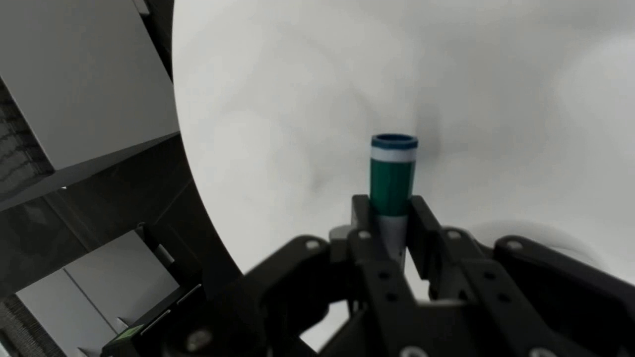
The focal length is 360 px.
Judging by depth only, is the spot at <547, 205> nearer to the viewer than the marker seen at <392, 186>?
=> no
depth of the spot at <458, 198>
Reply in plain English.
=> Estimated at 29.2 cm.
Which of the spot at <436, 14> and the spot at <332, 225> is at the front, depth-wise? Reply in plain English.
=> Looks like the spot at <436, 14>.
